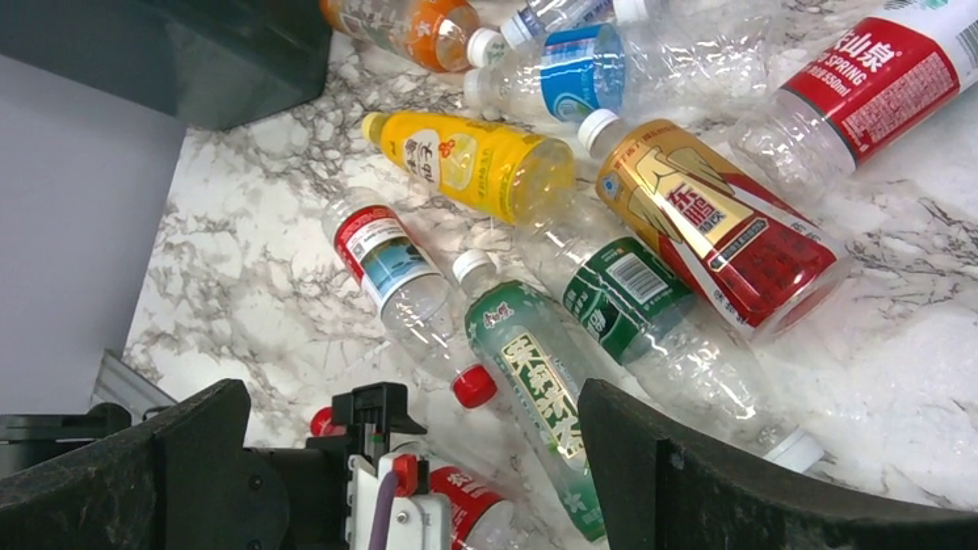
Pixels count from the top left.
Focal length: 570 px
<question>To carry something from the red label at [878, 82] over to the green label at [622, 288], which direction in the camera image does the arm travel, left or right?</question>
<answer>Left</answer>
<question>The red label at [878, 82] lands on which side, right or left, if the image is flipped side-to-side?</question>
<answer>Left</answer>
